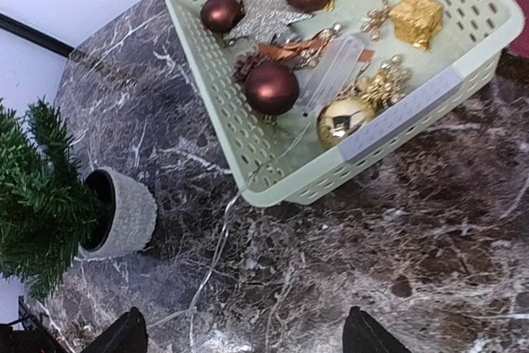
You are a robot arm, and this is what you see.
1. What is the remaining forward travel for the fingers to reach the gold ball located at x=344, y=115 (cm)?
14.0 centimetres.
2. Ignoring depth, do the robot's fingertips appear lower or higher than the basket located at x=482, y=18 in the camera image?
Lower.
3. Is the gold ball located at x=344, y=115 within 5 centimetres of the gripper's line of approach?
No.
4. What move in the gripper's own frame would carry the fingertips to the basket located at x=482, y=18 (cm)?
Right by 15.9 centimetres, up by 12.0 centimetres, forward by 11.2 centimetres.
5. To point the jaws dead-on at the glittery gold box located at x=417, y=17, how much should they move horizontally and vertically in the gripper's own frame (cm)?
Right by 13.3 centimetres, up by 11.6 centimetres.
